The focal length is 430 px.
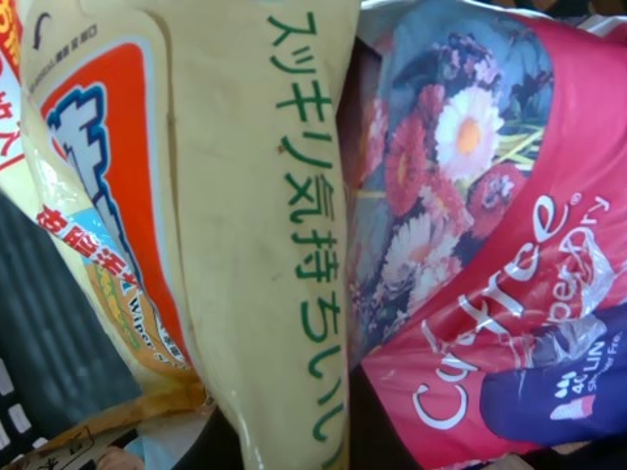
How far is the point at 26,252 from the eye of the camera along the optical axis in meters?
0.316

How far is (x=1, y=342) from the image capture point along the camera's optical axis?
11.57 inches

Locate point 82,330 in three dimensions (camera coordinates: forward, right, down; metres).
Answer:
(0.321, -0.181, 0.075)

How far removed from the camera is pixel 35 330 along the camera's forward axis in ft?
1.026

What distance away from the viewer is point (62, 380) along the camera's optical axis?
0.313 metres

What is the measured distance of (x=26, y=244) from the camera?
1.038 ft

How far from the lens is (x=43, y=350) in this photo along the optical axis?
12.30 inches

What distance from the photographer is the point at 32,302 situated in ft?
1.035

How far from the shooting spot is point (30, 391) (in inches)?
11.77

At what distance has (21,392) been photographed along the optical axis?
29.3cm
